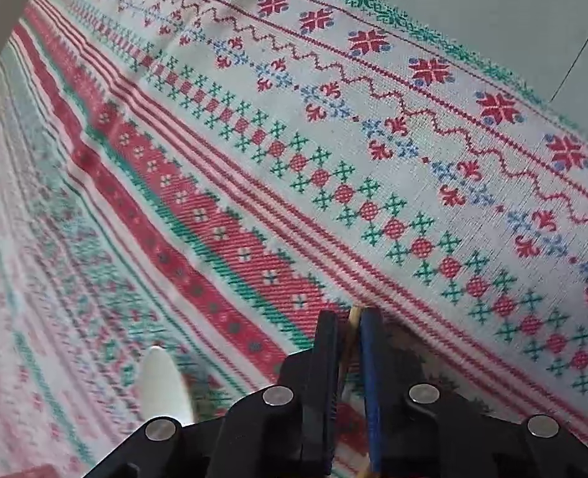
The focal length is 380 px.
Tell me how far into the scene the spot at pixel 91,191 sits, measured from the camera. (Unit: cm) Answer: 20.7
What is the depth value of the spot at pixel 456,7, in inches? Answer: 17.2
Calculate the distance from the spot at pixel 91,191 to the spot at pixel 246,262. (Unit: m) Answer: 0.122
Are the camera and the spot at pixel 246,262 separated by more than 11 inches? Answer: no
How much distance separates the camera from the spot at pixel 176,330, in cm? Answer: 16.9
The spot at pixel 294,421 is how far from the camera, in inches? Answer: 3.0
